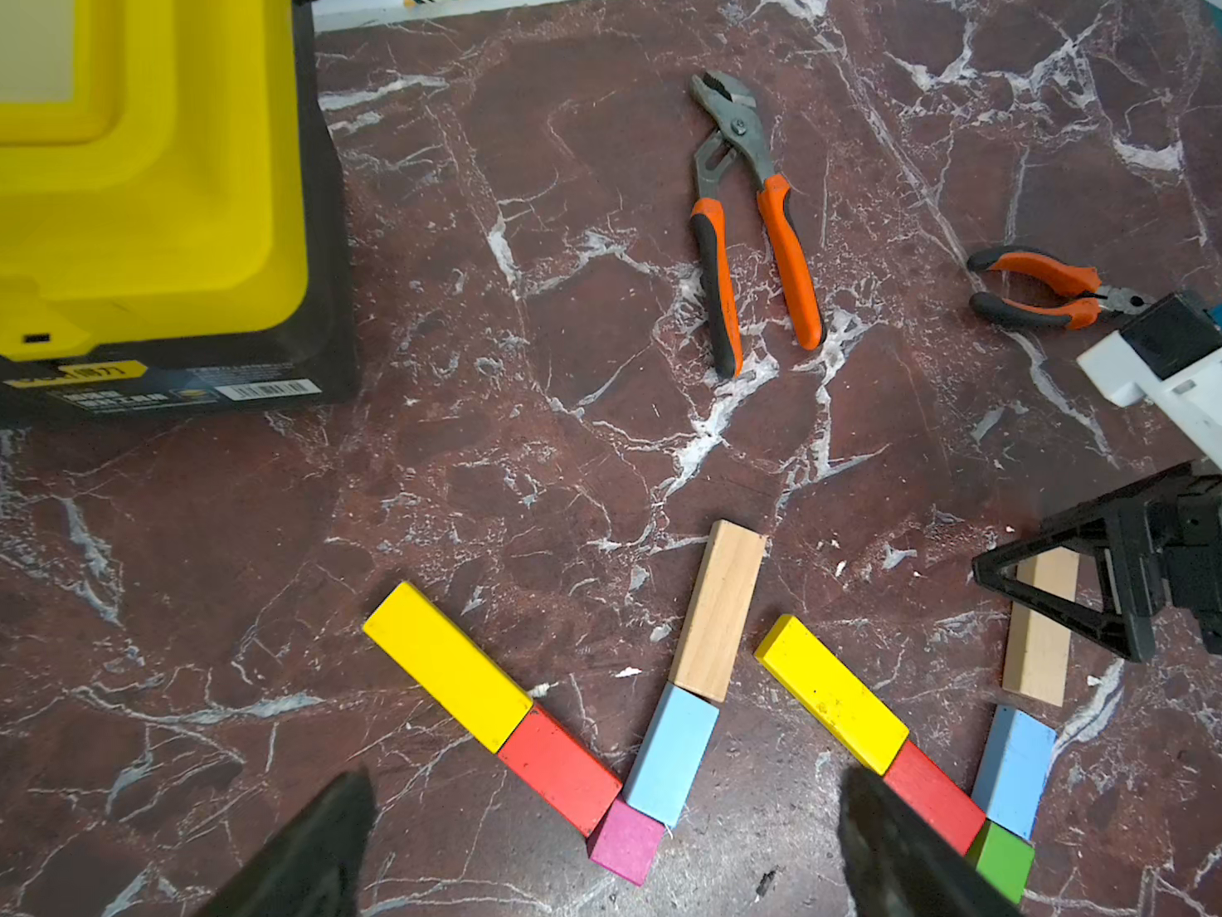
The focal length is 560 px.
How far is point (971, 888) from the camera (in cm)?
6.7
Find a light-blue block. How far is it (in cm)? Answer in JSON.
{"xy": [684, 719], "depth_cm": 29.8}
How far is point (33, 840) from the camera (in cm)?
25.9
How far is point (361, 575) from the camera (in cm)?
30.0
